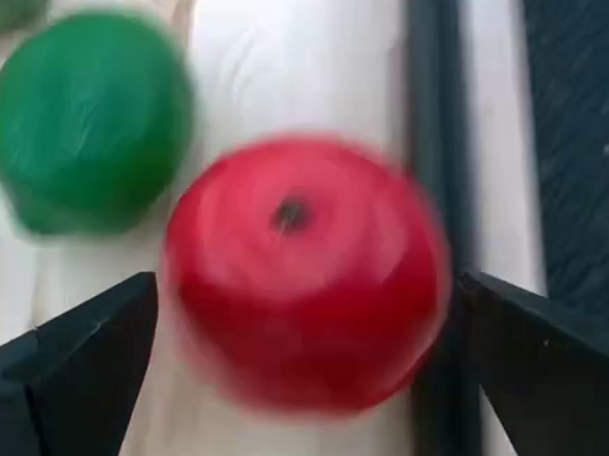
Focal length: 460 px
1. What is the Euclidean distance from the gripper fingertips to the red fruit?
1.2 centimeters
